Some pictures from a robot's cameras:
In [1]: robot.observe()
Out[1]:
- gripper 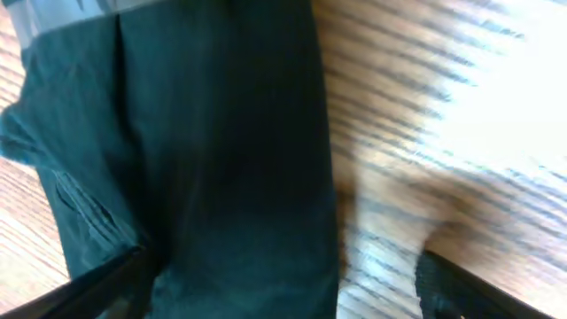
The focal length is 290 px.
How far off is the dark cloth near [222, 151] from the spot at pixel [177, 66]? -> Best guess: 3.1cm.
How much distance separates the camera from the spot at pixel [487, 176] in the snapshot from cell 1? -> About 8.4cm.
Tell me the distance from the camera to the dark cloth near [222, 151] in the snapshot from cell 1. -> 9.6cm from the camera.
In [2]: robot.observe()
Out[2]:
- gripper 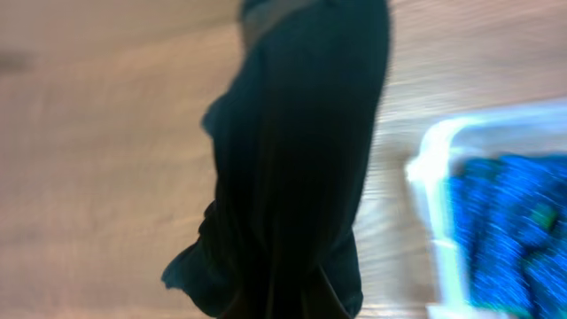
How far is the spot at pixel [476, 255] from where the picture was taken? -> 29.0cm.
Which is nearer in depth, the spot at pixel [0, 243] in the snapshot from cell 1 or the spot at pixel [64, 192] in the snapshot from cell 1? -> The nearer one is the spot at pixel [64, 192] in the snapshot from cell 1.
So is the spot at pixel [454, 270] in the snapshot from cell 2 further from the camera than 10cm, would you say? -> yep
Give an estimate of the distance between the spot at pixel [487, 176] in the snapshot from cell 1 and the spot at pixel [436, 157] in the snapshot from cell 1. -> Close to 1.5cm.
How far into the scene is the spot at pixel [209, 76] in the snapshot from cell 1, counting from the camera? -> The camera is 9.0cm from the spot at pixel [209, 76] in the snapshot from cell 1.
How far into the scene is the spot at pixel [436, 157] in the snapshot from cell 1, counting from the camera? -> 8.7cm from the camera.
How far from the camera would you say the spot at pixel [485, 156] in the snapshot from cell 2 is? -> Depth: 30.1cm.
